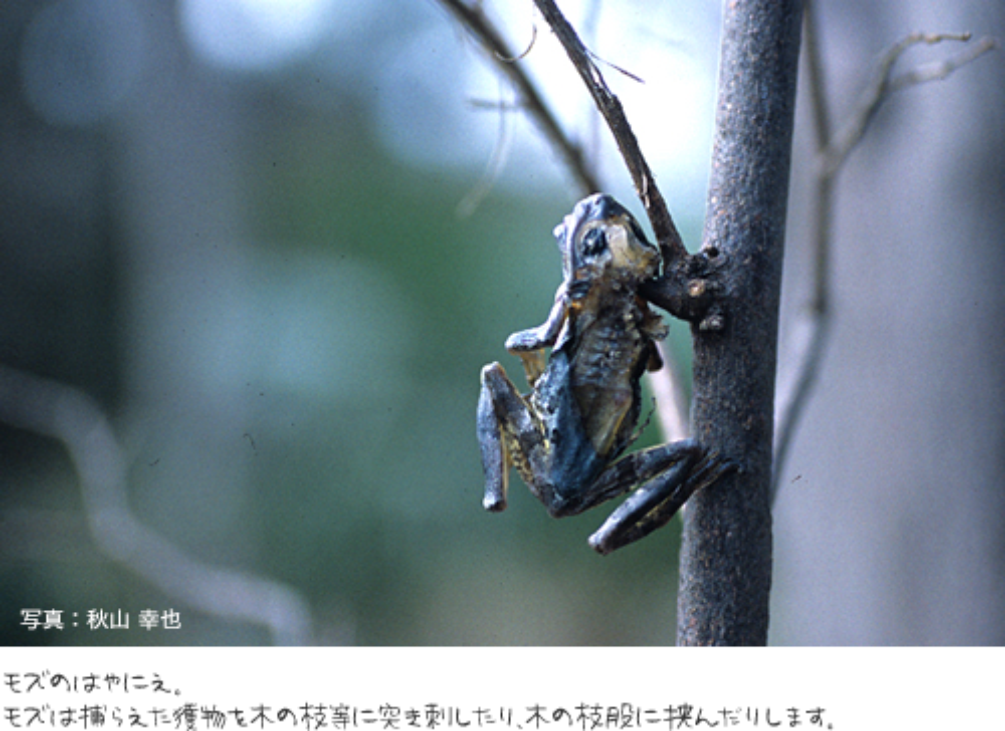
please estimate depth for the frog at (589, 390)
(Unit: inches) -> Approximately 5.3 in.
